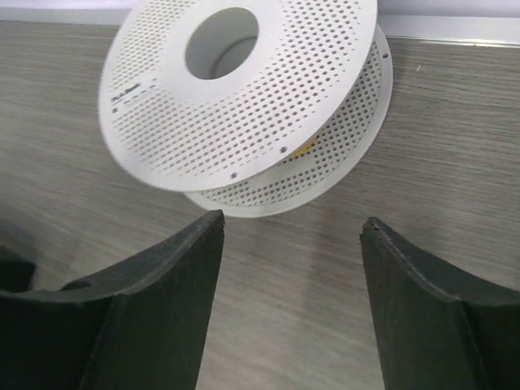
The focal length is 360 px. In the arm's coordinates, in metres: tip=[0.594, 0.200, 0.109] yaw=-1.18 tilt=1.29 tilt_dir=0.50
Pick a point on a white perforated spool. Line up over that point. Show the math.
White perforated spool: at (181, 131)
Going straight down, the gripper lands at: (342, 259)
Offset right in the picture ≈ -0.075 m
Offset up in the picture ≈ 0.067 m
Picture right, in the arm's axes = (cos(yaw), sin(yaw)) = (cos(-1.18), sin(-1.18)) = (0.381, -0.925)
Picture up, in the arm's axes = (-sin(yaw), cos(yaw)) = (0.925, 0.381)
Move = offset right * picture right + offset up * picture up = -0.075 * (0.381, -0.925) + 0.067 * (0.925, 0.381) = (0.033, 0.095) m
Goal = tip + move = (0.594, 0.200) + (0.033, 0.095) = (0.627, 0.295) m
Length of the move = sqrt(0.033^2 + 0.095^2) = 0.101 m
Lined up already (within 0.02 m)? 0.101 >= 0.02, so no
